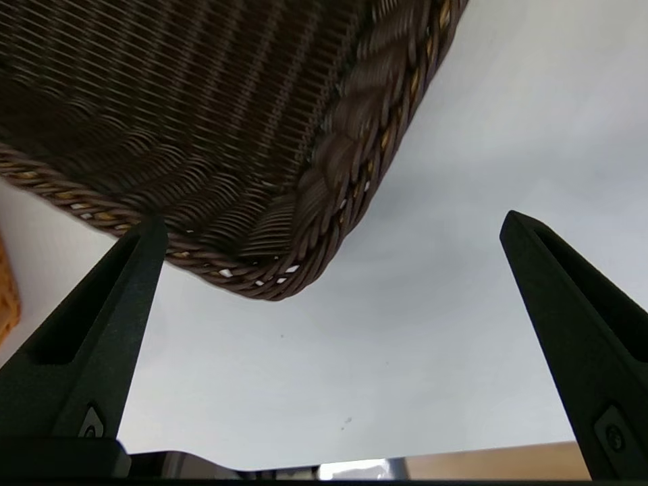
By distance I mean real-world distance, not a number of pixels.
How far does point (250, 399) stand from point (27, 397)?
0.29m

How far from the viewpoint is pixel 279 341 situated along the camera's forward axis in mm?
333

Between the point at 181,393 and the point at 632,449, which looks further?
the point at 181,393

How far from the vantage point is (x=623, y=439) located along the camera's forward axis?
7.9 cm

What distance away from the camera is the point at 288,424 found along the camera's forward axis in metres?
0.35

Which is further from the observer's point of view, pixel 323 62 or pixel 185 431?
pixel 185 431

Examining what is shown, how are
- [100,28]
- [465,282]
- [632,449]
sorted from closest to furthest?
[632,449]
[100,28]
[465,282]

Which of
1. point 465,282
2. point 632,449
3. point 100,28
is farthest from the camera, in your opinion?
point 465,282

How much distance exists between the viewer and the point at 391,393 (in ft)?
1.10

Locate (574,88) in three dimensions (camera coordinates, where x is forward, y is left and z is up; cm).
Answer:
(28.5, -15.7, 9.7)

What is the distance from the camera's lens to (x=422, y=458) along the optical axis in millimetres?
345

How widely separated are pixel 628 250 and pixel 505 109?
12.6 cm

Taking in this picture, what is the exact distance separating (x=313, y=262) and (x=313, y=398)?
0.18 meters

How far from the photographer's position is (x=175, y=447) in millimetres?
358

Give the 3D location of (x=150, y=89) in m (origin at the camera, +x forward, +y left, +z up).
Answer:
(0.269, 0.110, 0.097)

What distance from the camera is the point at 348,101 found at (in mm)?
244

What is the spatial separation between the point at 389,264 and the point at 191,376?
18.1cm

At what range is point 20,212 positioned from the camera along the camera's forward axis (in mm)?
323

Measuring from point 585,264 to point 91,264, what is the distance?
1.084ft

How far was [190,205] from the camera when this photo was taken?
8.69 inches

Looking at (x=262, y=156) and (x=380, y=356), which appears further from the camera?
(x=380, y=356)

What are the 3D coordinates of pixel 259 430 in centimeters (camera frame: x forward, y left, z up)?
(34.9, 5.3, -15.2)

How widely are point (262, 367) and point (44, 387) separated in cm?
27.9
